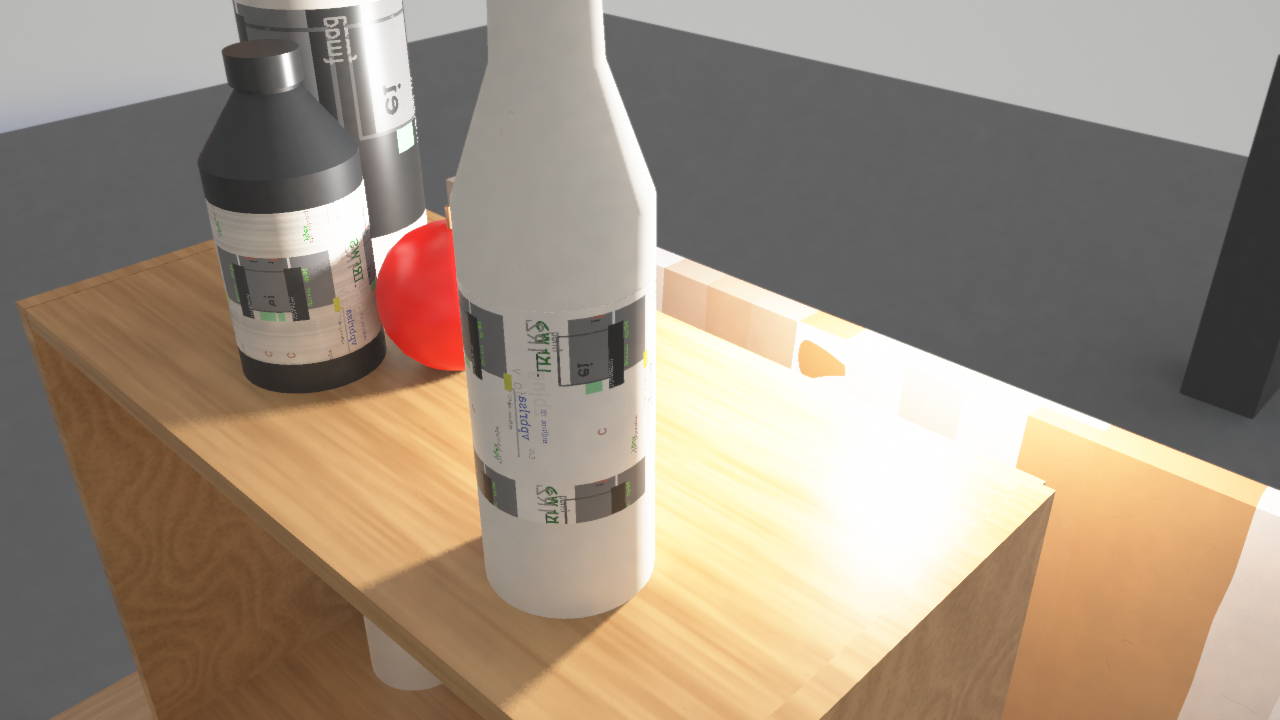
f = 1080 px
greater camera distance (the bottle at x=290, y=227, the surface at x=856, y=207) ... surface at x=856, y=207
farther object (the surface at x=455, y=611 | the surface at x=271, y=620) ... surface at x=271, y=620
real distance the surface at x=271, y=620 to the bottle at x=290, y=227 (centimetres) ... 40
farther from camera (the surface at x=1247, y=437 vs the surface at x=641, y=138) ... surface at x=641, y=138
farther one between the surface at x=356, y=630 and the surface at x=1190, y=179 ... surface at x=1190, y=179
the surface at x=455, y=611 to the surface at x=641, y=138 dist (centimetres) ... 409
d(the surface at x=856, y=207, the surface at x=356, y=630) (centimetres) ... 315
